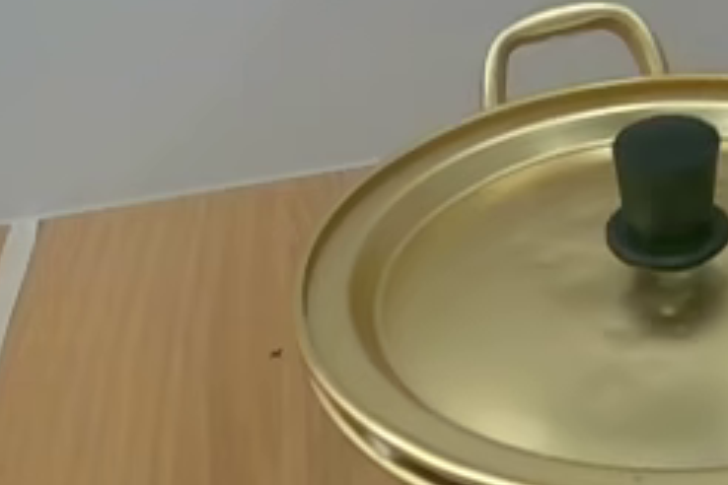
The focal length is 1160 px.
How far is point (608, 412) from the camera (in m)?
0.225
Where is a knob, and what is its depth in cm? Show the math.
Pixel: (667, 223)
Edges: (670, 116), (670, 270)
Span in the image = 270 − 116 = 154 px
Real span ≈ 3.3 cm
Depth = focal length × real span / span in the image = 1160 × 3.3 / 154 = 24.9 cm
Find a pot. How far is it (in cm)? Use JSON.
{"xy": [688, 347], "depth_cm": 23.5}
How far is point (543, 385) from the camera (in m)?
0.234
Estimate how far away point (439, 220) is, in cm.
29.7
